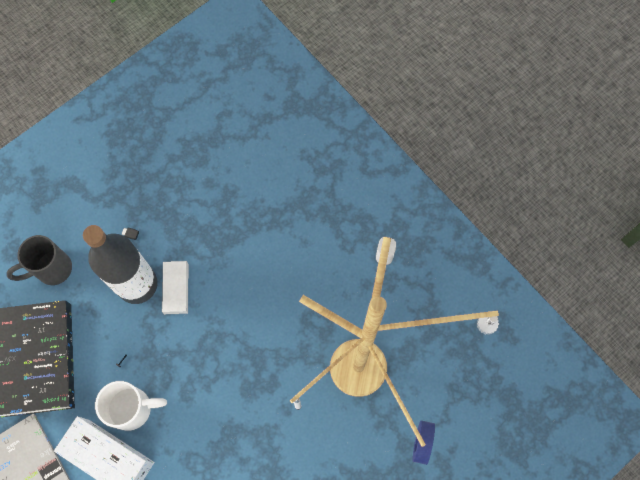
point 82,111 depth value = 1.6 m
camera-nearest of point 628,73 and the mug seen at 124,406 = The mug seen at 124,406
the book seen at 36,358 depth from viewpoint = 1.4 m
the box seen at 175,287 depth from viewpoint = 1.5 m
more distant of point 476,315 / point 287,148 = Point 287,148
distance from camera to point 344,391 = 1.4 m
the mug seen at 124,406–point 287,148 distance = 0.6 m
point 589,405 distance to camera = 1.4 m
